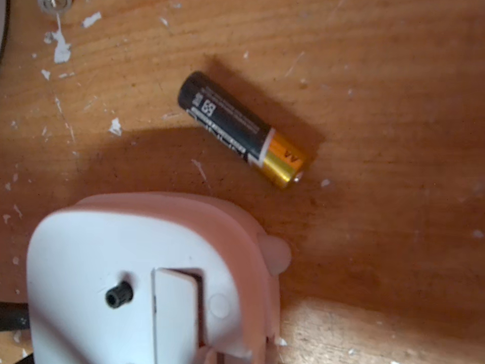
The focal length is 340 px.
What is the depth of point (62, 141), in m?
0.163
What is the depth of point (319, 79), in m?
0.112
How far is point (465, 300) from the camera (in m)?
0.104
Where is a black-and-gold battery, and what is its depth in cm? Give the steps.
Position in the image: (243, 132)
Opposite edges: (183, 84), (301, 176)
Size in pixels = √((301 − 183)² + (176 − 84)²) = 150 px
True size ≈ 4.9 cm
Distance = focal length × true size / size in pixels = 340 × 4.9 / 150 = 11.1 cm
